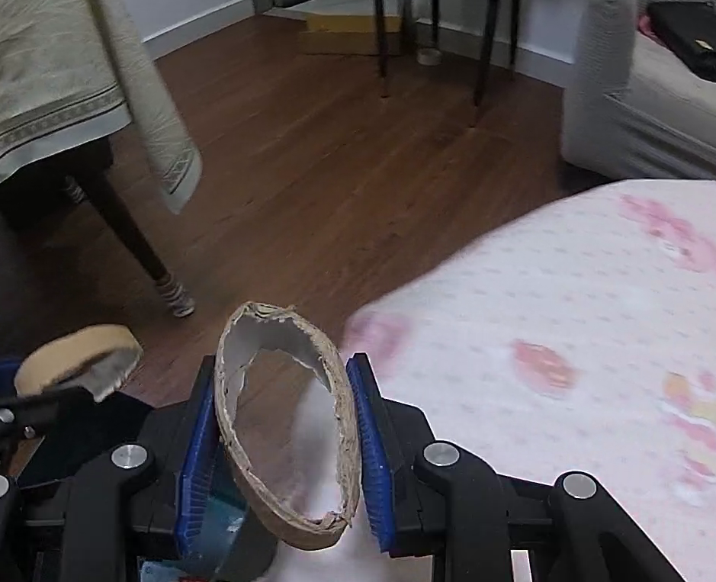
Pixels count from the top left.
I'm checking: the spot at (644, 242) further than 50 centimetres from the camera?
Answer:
no
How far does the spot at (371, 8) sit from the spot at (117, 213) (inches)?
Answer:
73.0
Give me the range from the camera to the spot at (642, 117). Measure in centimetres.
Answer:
77.0
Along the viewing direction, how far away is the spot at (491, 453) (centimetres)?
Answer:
15.3
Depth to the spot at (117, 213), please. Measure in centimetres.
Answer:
63.9
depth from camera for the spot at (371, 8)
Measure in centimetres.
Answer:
194.9
